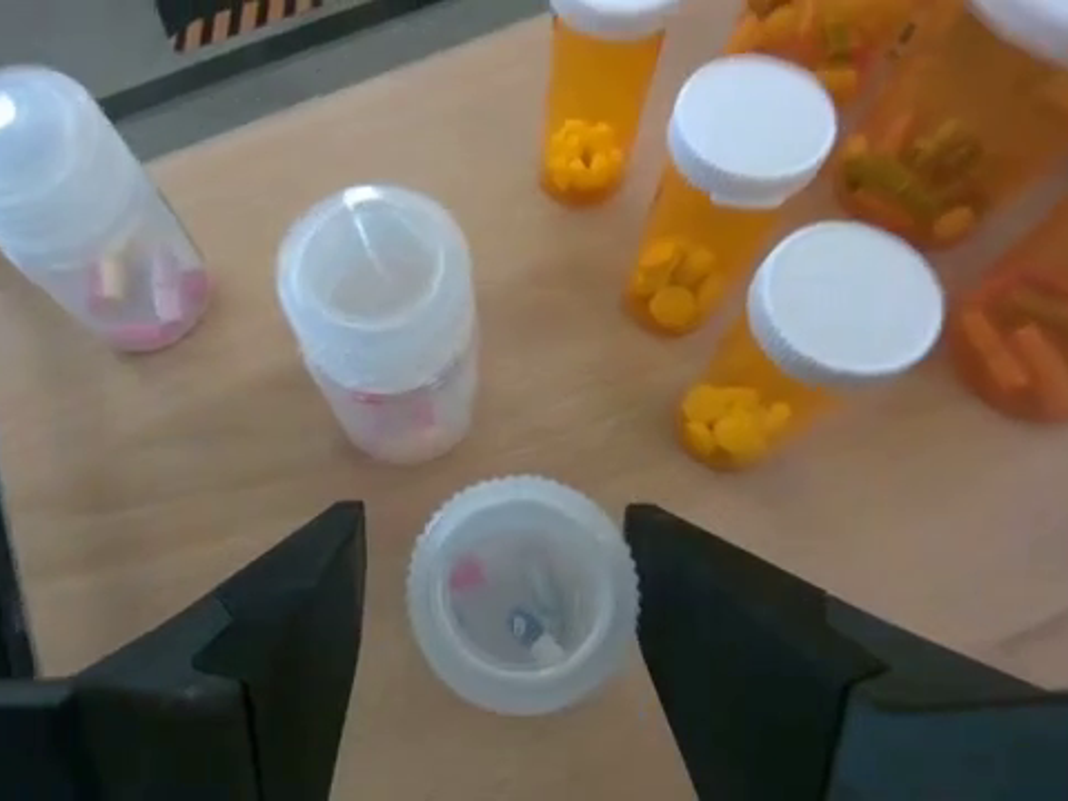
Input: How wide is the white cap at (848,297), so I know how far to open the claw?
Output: 0.028 metres
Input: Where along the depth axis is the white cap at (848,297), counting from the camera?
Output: 0.107 metres
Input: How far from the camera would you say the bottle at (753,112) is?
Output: 0.117 metres
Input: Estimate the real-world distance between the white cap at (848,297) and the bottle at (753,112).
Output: 0.034 metres
